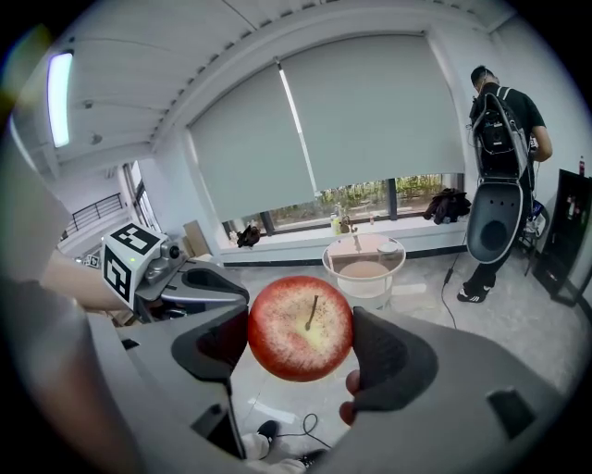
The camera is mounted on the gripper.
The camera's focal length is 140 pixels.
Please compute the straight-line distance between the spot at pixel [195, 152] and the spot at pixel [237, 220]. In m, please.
Roughly 1.515 m in a straight line.
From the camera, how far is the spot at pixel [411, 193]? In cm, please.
Approximately 144.1 cm.
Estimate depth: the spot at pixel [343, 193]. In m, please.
1.725 m or so.
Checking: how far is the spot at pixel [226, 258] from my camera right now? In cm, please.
251.2 cm, roughly.
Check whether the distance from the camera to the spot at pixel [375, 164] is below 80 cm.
No.
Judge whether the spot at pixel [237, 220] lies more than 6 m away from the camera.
No.
